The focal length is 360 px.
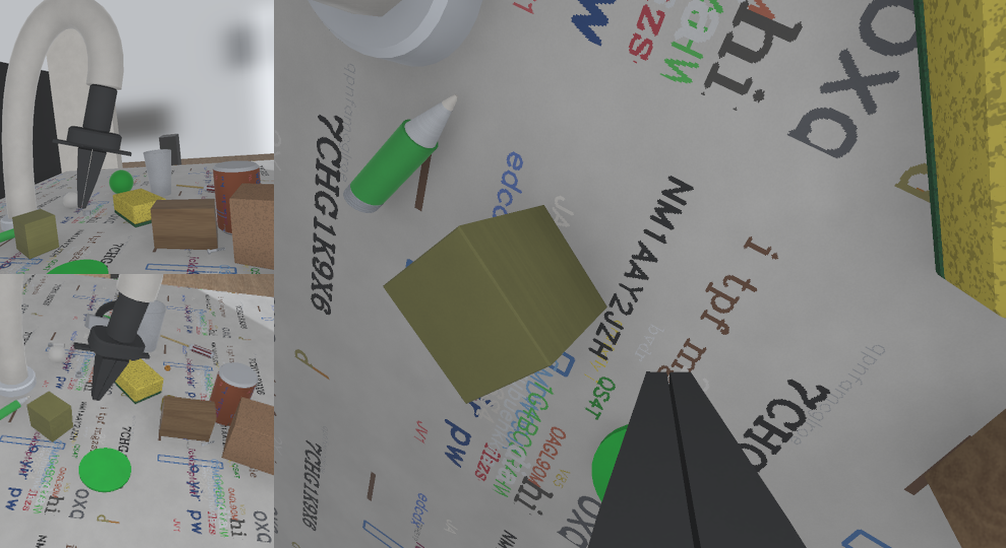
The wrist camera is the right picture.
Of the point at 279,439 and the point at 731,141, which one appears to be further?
the point at 279,439

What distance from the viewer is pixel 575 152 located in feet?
0.54

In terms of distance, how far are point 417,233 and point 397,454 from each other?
7.65 inches

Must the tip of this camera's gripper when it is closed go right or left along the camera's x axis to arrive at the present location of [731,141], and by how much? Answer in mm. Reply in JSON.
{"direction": "right", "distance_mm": 28}

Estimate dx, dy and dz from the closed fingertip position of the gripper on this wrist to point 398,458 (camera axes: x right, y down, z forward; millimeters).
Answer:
(-201, 111, 170)

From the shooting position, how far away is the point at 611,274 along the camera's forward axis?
17.9cm

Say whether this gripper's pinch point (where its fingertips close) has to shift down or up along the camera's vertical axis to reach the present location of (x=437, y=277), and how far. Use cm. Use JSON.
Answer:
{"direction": "up", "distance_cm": 3.5}

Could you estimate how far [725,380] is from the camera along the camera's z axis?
17.9 cm

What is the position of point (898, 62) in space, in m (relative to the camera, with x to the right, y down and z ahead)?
(0.088, -0.072, 0.122)

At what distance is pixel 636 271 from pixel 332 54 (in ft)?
0.64

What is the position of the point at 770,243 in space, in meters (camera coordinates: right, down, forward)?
(0.055, -0.013, 0.153)

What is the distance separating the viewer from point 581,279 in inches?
6.92

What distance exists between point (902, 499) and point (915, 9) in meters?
0.20

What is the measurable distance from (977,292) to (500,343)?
16.1 centimetres

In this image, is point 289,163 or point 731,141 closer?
point 731,141

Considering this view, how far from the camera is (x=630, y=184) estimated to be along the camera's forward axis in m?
0.16

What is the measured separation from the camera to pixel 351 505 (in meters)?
0.33

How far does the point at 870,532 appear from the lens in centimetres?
18.1

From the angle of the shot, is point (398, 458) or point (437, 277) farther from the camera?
point (398, 458)

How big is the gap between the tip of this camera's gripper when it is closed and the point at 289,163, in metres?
0.27

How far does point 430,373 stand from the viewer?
0.24 meters

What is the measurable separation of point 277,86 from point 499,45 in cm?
15.0

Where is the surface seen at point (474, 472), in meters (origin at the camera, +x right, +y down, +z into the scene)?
(-0.120, 0.145, 0.262)

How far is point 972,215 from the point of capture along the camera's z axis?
106 millimetres

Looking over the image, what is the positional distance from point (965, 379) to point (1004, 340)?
0.069ft

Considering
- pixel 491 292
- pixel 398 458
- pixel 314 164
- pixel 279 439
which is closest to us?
pixel 491 292

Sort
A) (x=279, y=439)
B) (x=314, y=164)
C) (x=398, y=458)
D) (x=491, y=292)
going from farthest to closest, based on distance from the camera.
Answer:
(x=279, y=439)
(x=398, y=458)
(x=314, y=164)
(x=491, y=292)
